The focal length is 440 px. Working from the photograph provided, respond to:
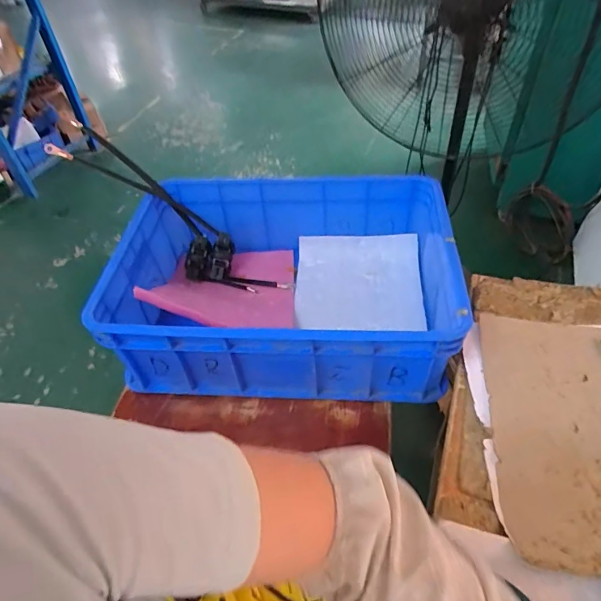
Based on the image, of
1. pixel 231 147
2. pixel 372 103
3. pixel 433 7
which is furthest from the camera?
pixel 231 147

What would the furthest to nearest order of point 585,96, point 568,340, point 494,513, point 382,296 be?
point 585,96, point 382,296, point 568,340, point 494,513

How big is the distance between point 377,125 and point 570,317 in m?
0.860

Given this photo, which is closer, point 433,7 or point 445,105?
point 433,7

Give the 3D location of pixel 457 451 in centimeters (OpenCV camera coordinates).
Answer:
(22.7, 21.9, 63.4)

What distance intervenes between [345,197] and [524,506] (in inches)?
25.41

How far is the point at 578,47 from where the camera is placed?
5.321ft

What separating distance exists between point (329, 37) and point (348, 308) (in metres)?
0.824

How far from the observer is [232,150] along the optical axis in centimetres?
277.7

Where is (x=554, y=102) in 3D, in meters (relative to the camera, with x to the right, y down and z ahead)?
(1.006, -0.786, 1.737)

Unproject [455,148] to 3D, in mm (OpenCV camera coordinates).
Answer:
(487, -476, 1376)

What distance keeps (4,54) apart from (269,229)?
7.147 ft

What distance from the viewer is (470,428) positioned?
655mm

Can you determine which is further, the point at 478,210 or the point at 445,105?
the point at 478,210

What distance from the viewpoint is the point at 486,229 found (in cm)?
227.6

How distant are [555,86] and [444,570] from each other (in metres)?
2.031

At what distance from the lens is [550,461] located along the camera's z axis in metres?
0.611

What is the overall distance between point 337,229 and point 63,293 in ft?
5.705

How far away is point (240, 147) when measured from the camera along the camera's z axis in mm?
2789

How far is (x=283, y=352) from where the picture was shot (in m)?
0.703

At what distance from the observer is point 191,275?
1012 millimetres

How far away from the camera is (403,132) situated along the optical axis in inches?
55.23

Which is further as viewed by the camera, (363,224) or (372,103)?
(372,103)
